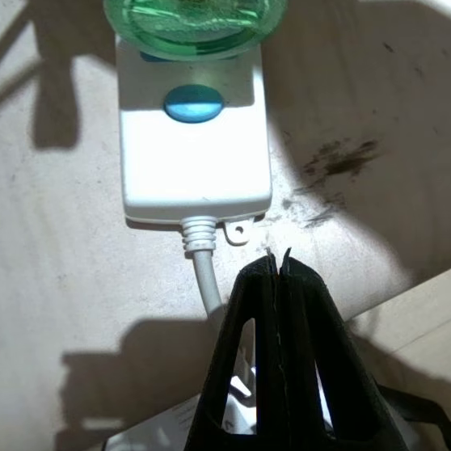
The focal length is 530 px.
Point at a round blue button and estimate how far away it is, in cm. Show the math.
Pixel: (193, 103)
Opposite edges: (162, 104), (224, 104)
Apparent size = 224 - 162 = 62 px
Physical size: about 2.2 cm
Distance = focal length * physical size / apparent size = 530 * 2.2 / 62 = 18.8 cm
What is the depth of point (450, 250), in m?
0.229
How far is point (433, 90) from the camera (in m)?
0.233
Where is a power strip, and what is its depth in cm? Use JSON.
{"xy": [195, 148], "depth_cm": 19.1}
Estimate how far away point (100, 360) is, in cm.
21.5
